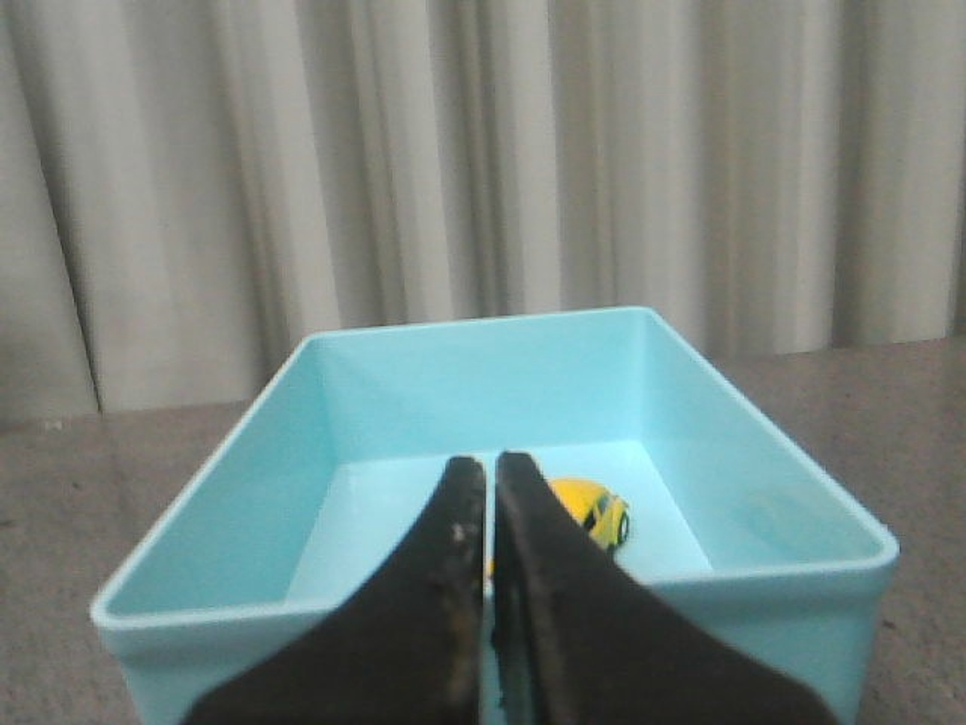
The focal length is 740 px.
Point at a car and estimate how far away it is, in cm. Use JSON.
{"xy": [595, 506], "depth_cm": 38.4}
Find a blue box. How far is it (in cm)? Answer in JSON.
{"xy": [749, 539], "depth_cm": 33.1}
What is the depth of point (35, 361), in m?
0.679
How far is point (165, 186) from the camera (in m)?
0.637
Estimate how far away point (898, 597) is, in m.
0.359
